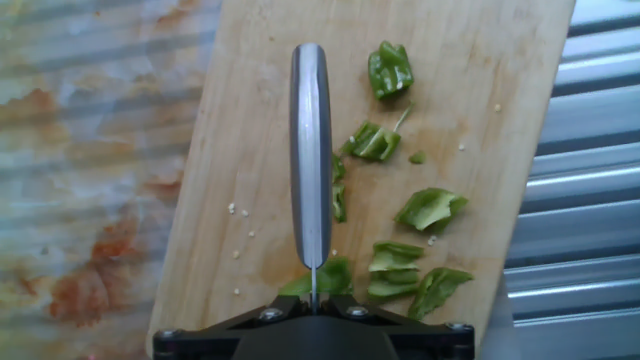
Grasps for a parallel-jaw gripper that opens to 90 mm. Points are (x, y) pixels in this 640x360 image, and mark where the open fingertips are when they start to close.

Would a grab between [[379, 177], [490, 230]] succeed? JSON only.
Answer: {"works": true}

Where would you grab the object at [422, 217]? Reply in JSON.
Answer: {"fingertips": [[390, 192], [467, 223]]}

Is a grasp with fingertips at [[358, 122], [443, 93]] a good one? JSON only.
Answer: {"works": false, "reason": "slips"}

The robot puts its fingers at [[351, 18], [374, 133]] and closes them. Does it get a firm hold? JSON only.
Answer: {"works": false, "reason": "slips"}

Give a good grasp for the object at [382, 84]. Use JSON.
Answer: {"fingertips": [[353, 80], [424, 61]]}

